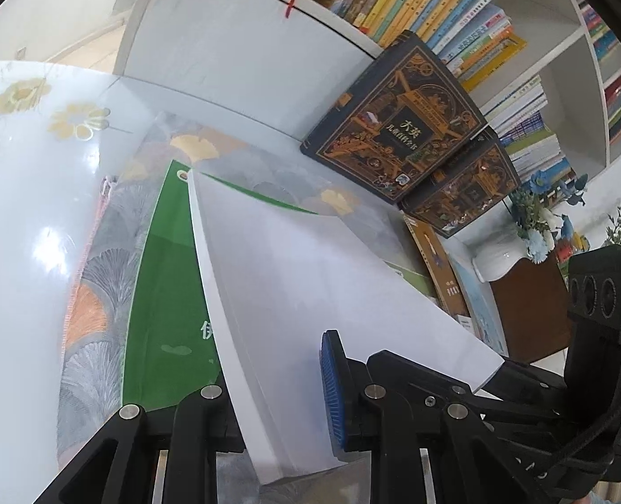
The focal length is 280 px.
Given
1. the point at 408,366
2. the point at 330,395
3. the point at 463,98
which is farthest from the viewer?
the point at 463,98

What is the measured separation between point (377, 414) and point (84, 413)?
5.87 inches

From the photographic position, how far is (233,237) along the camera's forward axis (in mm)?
163

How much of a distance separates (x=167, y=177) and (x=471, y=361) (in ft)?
0.869

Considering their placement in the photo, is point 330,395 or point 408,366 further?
point 408,366

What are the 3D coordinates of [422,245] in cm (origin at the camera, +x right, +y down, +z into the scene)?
(17.2, -1.1, 39.8)

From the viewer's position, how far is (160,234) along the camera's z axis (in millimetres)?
176

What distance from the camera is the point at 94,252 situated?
0.139 metres

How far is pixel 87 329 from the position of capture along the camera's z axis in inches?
4.53

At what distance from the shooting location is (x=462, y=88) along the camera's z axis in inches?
11.18

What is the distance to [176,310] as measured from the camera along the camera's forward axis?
0.156m

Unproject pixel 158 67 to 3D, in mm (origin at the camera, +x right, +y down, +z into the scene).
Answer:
(-180, -231, 242)

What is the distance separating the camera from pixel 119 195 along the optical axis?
0.559 ft

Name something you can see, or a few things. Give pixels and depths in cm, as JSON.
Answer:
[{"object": "green book", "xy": [161, 310], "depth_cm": 15.0}]

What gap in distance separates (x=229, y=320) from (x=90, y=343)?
0.314 ft

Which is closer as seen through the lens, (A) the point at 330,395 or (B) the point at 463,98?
(A) the point at 330,395

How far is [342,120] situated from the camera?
325 millimetres

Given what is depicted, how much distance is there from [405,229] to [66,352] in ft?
1.527
